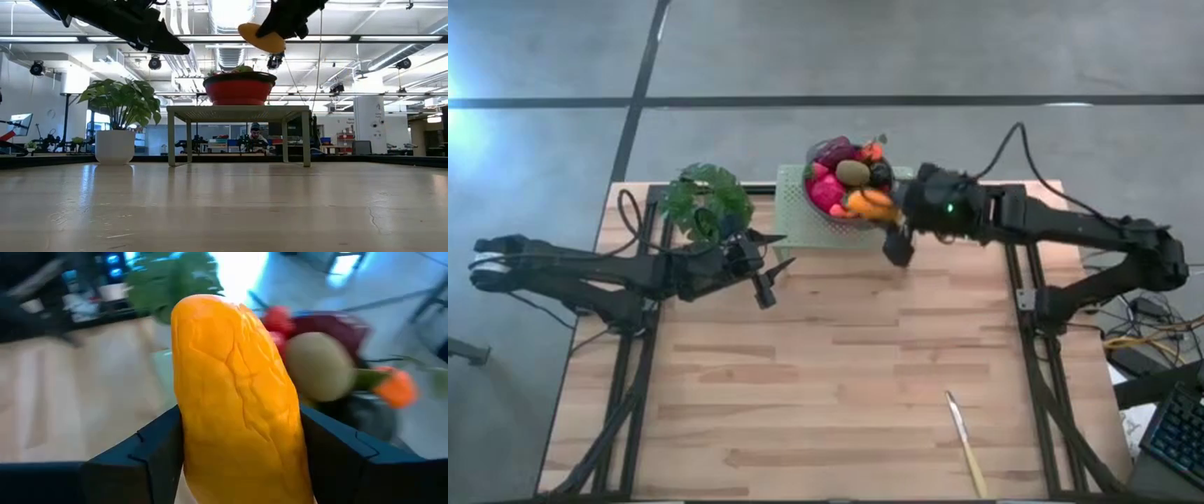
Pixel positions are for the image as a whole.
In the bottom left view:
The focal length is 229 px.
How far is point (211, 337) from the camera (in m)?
0.090
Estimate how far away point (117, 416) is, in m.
0.416
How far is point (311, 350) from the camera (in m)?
0.194
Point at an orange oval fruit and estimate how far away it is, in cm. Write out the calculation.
Position in the image: (238, 392)
Opposite edges: (179, 408), (296, 394)
Apparent size = √((296 − 179)² + (408 − 394)²) = 118 px
Physical size ≈ 4.7 cm
Distance = focal length × physical size ÷ apparent size = 229 × 4.7 ÷ 118 = 9.1 cm
